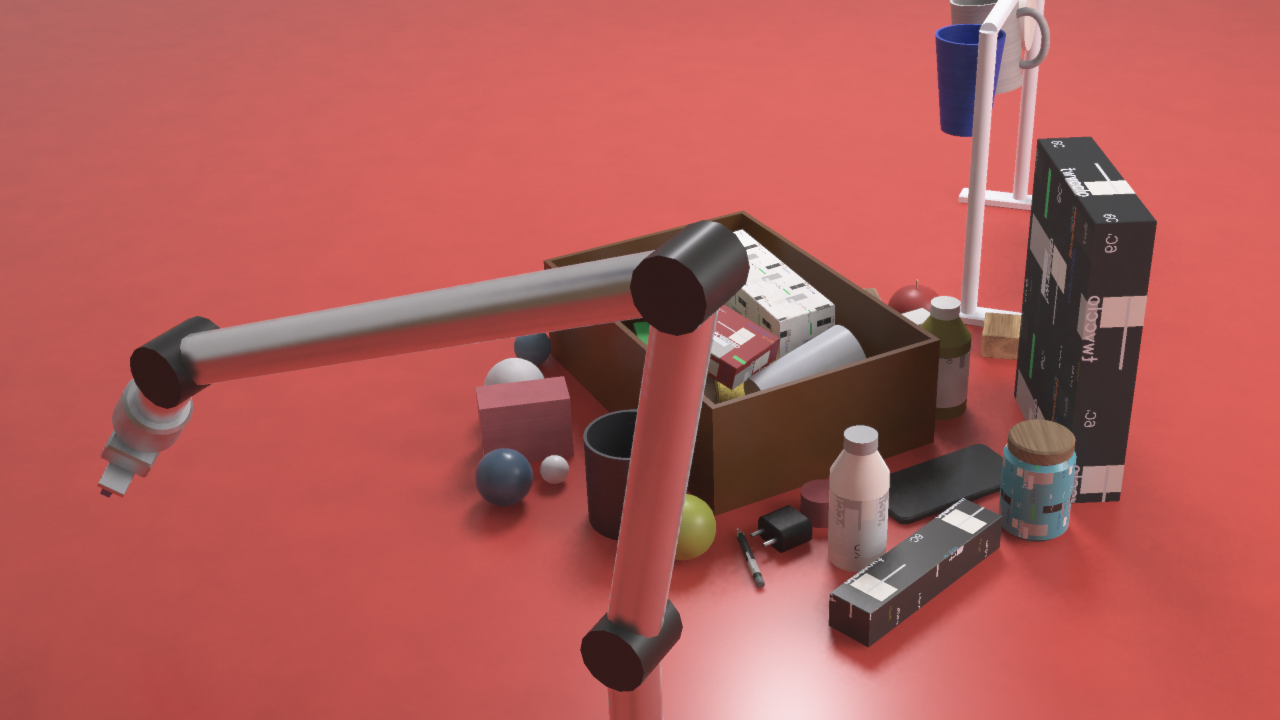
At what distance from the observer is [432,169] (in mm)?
2307

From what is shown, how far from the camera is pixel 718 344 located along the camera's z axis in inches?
61.19

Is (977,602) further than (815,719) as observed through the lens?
Yes

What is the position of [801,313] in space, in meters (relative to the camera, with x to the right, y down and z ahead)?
(0.167, -0.048, 1.602)

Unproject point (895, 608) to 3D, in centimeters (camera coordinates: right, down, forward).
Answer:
(21.8, 21.2, 132.1)

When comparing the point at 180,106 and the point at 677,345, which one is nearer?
the point at 677,345

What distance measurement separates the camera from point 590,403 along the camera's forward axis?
1686 mm

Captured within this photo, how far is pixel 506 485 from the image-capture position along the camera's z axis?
1484 millimetres

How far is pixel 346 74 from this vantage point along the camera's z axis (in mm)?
2717

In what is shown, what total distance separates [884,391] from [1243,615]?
1.277 feet

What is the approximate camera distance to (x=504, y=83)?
2642 mm

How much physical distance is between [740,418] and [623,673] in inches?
15.98

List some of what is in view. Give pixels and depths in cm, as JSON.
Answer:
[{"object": "bottle", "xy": [950, 356], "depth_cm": 159.1}, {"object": "ball", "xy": [533, 348], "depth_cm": 173.9}]

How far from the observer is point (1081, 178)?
4.696ft

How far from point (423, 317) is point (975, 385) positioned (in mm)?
828

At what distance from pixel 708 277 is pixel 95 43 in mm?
2354

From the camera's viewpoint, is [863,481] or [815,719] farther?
[863,481]

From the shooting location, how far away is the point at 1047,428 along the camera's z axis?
1419mm
